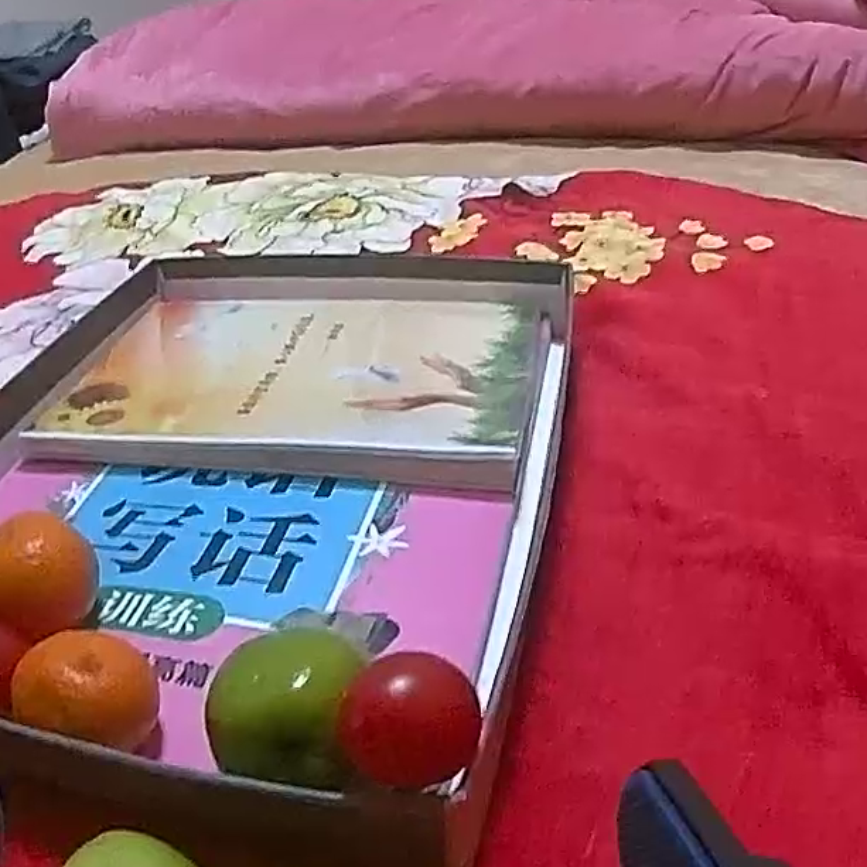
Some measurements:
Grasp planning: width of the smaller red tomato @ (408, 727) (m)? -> 0.029
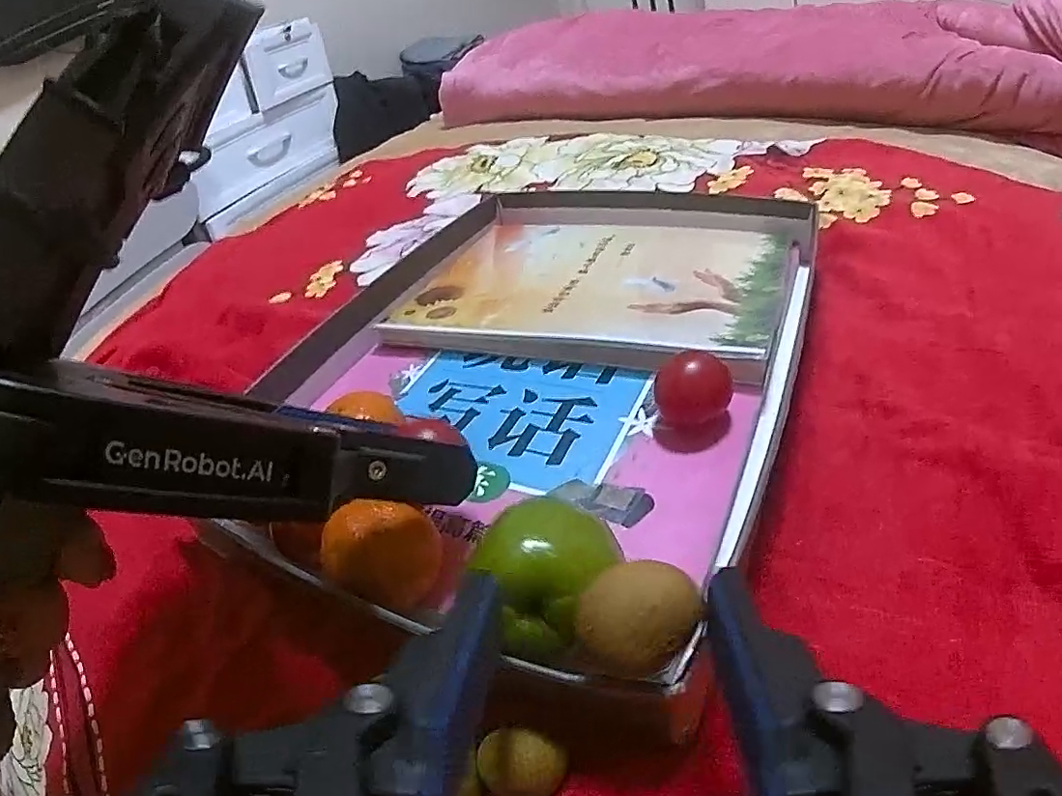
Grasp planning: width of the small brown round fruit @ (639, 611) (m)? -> 0.026
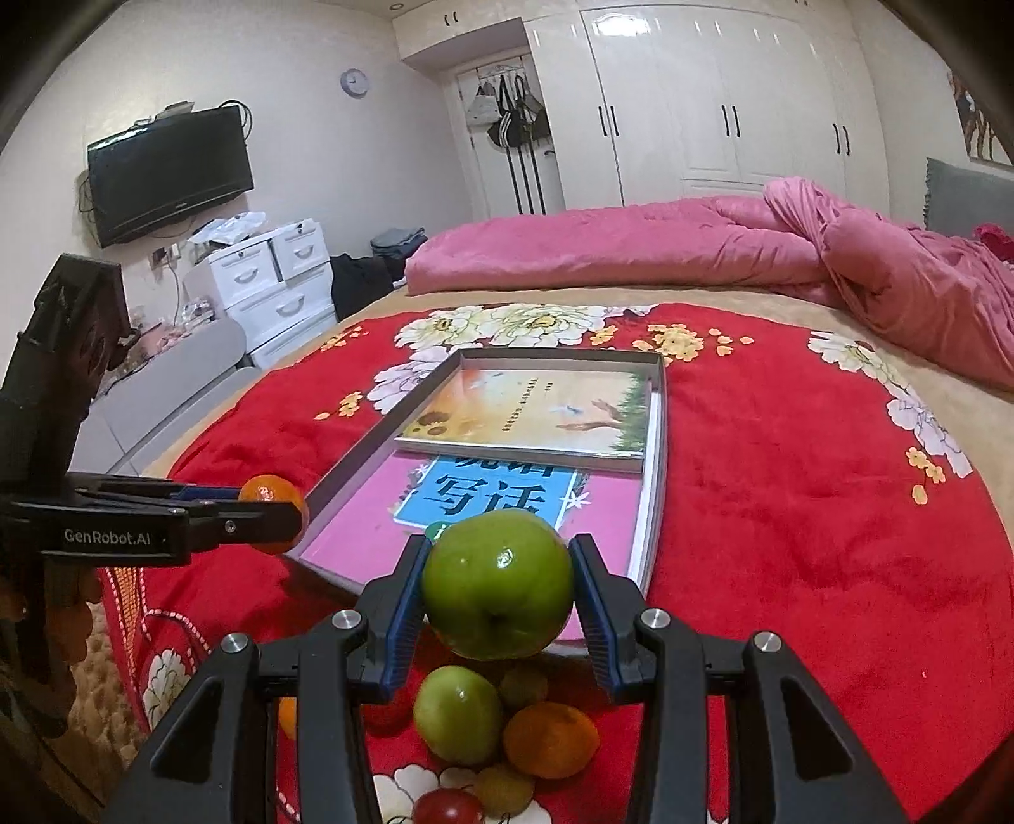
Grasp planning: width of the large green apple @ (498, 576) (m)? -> 0.038
